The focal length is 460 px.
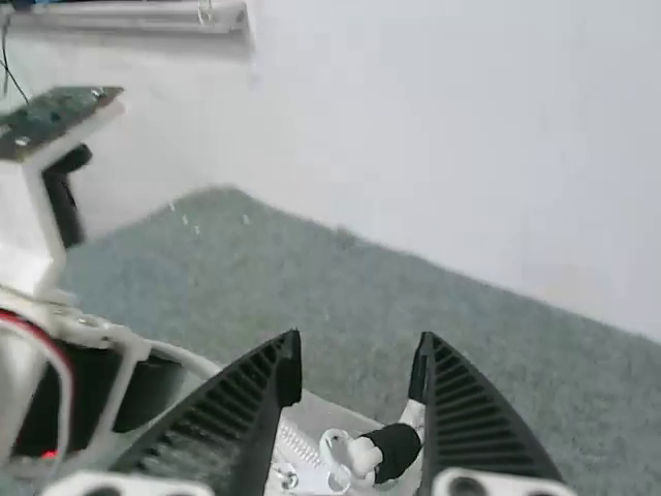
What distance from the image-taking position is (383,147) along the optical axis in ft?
1.627

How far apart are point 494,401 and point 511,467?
0.68 inches

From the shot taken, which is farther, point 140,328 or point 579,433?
point 140,328

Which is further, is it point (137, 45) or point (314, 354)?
point (137, 45)

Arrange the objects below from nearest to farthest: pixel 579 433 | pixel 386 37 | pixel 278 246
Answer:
pixel 579 433 → pixel 386 37 → pixel 278 246

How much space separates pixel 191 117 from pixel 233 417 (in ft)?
2.121

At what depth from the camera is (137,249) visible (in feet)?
1.927

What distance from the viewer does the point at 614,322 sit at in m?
0.430

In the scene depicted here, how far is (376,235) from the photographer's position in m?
0.555

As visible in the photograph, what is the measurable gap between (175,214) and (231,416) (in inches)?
23.56

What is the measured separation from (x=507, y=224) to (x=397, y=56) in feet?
0.628

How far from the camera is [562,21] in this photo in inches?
13.60

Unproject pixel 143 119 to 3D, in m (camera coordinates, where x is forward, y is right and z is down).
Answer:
(0.741, -0.312, -0.205)

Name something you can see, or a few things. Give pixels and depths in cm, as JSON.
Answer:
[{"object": "plain white wall", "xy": [465, 134], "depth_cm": 43.4}]

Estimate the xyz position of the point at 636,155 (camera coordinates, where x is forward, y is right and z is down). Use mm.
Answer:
(358, 228, -72)

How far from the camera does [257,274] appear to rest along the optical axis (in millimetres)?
522

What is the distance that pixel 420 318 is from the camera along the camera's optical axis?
0.446m

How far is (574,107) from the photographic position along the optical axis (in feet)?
1.205
